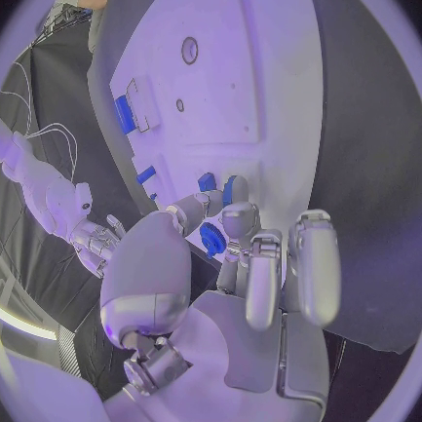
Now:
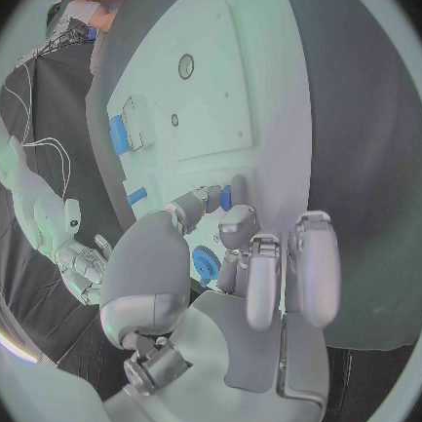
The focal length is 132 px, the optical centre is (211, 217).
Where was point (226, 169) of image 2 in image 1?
[233, 158]
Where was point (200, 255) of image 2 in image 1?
[206, 232]
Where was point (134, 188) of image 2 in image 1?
[144, 167]
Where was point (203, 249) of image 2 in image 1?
[209, 226]
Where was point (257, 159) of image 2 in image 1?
[264, 153]
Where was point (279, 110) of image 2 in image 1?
[289, 107]
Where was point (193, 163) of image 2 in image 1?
[200, 148]
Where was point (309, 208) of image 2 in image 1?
[310, 205]
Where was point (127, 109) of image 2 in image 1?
[130, 91]
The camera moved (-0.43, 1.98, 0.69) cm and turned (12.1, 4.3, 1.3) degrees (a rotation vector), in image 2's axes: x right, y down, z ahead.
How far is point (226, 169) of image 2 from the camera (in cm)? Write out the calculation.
Same point in image 1: (233, 158)
Lens distortion: too large to triangulate
Depth by eye: about 13.4 cm
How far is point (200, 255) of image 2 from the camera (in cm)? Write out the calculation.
Same point in image 1: (206, 232)
Lens distortion: too large to triangulate
Depth by eye: about 22.2 cm
